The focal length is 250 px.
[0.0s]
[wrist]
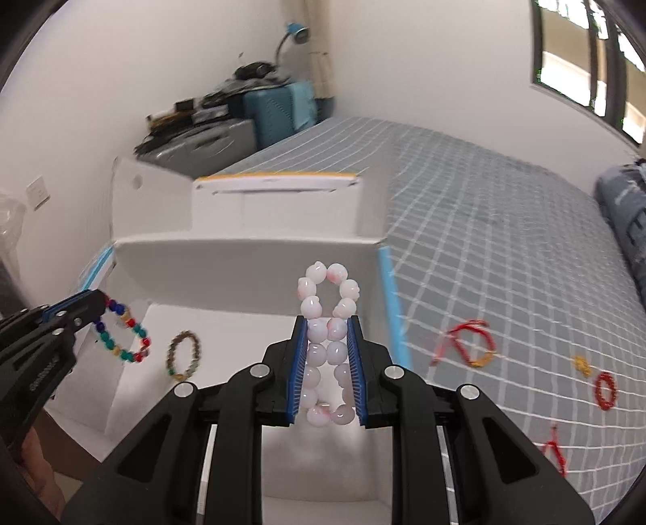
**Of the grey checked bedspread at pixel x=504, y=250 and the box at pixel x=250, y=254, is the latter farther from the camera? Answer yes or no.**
no

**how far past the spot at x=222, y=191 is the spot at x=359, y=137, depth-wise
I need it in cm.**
around 48 cm

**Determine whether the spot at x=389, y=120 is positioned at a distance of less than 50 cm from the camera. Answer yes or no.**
no

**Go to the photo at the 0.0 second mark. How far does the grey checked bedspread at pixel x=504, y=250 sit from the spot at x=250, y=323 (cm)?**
around 51 cm

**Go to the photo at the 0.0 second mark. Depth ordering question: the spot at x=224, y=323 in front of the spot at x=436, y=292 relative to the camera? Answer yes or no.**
yes

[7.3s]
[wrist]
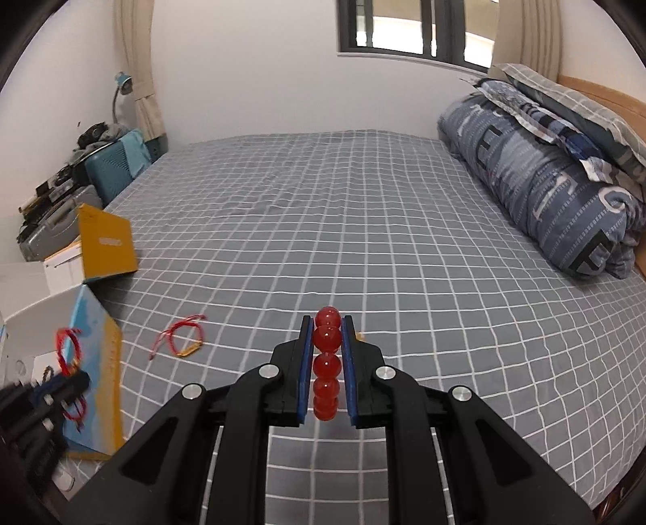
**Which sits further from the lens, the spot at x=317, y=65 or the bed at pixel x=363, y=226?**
the spot at x=317, y=65

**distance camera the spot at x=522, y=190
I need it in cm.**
around 48 cm

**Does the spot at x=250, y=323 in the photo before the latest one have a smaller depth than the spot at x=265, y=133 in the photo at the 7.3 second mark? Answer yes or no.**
yes

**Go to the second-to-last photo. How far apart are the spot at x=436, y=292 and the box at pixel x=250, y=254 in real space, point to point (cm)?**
around 27 cm

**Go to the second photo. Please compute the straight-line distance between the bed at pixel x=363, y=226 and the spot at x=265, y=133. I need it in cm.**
around 82 cm

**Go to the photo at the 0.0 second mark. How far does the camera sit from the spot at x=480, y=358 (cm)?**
around 26 cm

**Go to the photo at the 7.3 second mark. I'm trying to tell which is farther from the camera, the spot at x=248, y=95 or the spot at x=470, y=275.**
the spot at x=248, y=95

